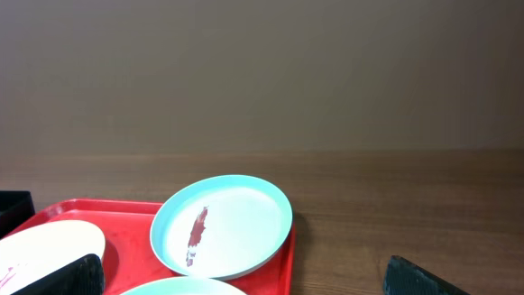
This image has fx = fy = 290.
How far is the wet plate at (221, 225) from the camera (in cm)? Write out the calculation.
True span: about 18.0 cm
Edges: (151, 227), (289, 227)
Apparent span = 289 - 151 = 138 px
Depth = focal length * true span / apparent span = 290 * 18.0 / 138 = 37.8 cm
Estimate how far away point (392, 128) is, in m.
0.568
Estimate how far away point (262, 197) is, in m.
0.439
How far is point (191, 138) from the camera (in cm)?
65.7
